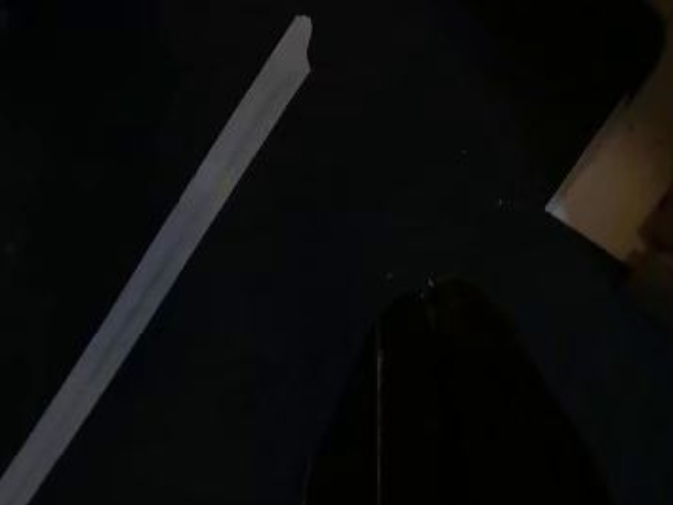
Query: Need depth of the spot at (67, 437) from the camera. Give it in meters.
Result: ~0.658 metres
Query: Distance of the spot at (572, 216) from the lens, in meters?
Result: ~0.691 metres
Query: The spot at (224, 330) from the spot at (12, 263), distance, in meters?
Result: ~0.171 metres
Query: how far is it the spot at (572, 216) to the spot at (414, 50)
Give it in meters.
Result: ~0.219 metres
